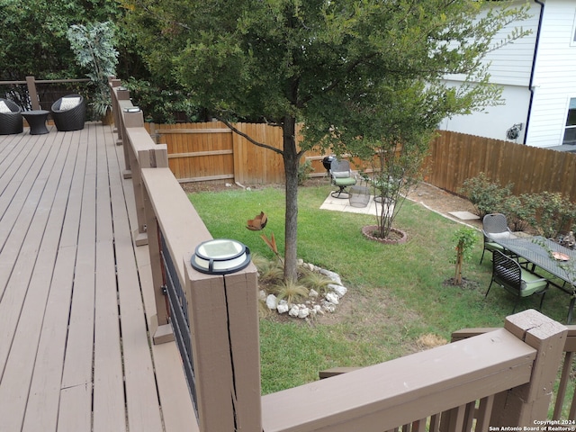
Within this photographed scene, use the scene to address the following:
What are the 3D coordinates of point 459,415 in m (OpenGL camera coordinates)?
(0.54, -0.63, -1.36)

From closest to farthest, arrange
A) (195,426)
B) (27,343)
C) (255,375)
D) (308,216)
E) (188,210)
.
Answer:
1. (255,375)
2. (188,210)
3. (195,426)
4. (27,343)
5. (308,216)

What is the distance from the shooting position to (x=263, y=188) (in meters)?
12.5

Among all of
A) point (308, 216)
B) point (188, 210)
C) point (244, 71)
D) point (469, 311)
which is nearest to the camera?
point (188, 210)

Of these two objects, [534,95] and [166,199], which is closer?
[166,199]

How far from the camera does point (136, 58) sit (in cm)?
1174

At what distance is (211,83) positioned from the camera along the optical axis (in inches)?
201

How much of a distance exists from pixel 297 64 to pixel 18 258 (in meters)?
3.76

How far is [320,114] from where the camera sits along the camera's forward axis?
5.35m

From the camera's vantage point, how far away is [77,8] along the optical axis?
34.3 ft

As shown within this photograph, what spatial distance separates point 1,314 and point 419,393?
268 centimetres

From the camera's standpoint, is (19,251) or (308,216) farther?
(308,216)

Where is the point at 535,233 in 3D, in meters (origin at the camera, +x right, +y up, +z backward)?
(5.31, -0.38, -9.30)

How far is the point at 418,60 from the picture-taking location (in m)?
4.84

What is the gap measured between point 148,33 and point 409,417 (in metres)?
6.16

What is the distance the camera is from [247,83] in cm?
534

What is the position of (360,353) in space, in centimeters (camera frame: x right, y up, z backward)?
(87, -165, -522)

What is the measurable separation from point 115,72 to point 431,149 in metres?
8.89

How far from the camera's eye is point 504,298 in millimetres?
6781

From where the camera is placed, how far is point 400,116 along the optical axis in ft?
17.2

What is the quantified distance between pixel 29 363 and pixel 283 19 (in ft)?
13.2

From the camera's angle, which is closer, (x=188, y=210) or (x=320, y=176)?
(x=188, y=210)

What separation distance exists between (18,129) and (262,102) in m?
6.36
